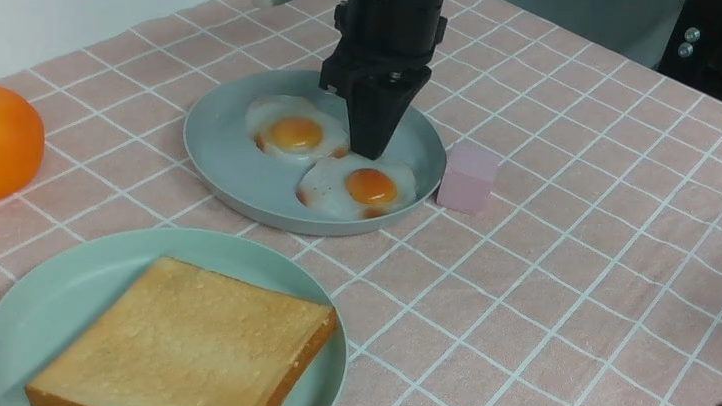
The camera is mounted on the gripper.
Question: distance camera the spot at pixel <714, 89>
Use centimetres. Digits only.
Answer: 102.3

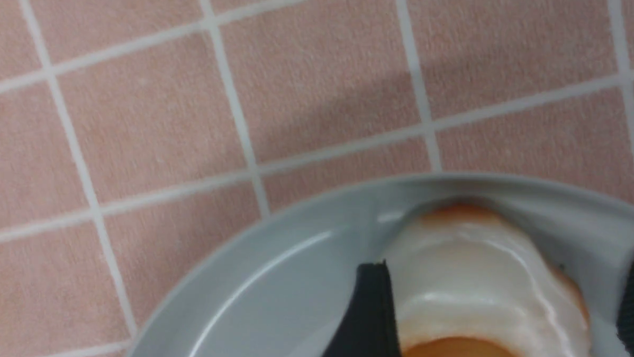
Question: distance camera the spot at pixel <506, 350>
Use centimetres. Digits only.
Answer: 11.3

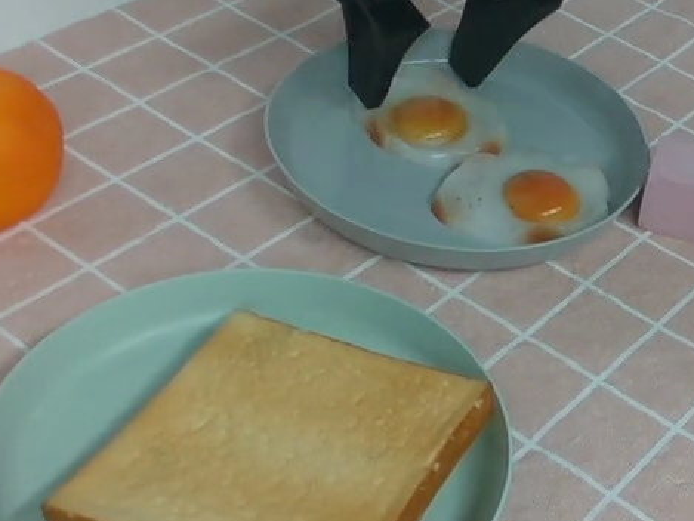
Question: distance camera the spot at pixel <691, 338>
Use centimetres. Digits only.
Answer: 64.0

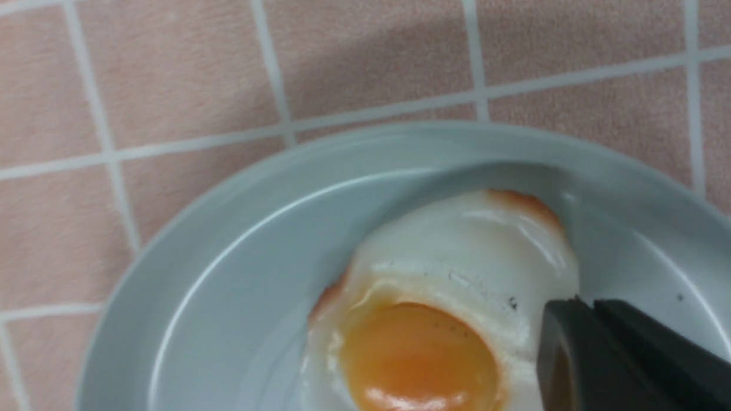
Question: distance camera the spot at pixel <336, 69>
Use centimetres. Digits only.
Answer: 13.1

